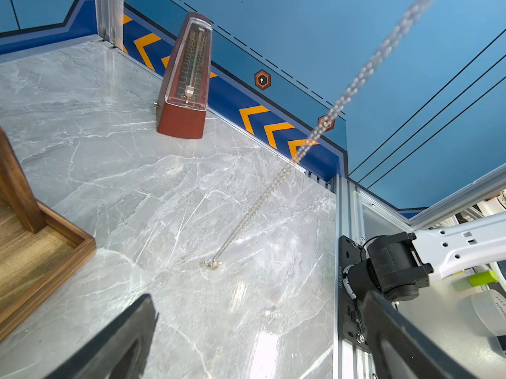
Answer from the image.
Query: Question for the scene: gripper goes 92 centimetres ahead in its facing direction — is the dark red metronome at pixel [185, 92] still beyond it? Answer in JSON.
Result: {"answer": false}
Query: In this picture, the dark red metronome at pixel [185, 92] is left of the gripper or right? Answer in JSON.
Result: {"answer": "left"}
